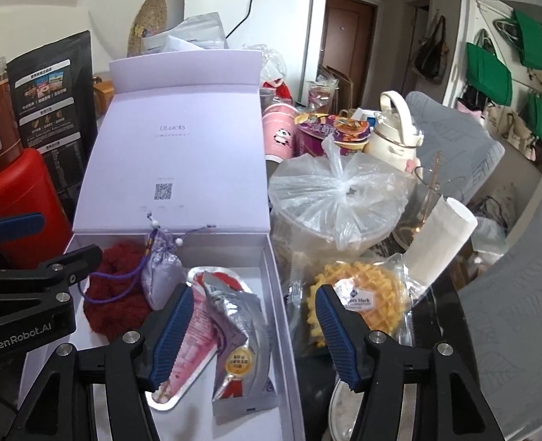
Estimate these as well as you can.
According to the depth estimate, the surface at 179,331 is 9.3 cm from the camera.
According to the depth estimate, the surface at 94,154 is 24.1 cm from the camera.
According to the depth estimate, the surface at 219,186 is 25.1 cm from the camera.
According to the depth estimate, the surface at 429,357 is 6.7 cm from the camera.
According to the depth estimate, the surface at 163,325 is 8.3 cm from the camera.
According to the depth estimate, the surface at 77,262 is 11.0 cm from the camera.
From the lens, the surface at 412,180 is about 25.6 cm away.
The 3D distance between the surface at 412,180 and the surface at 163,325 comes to 28.7 cm.
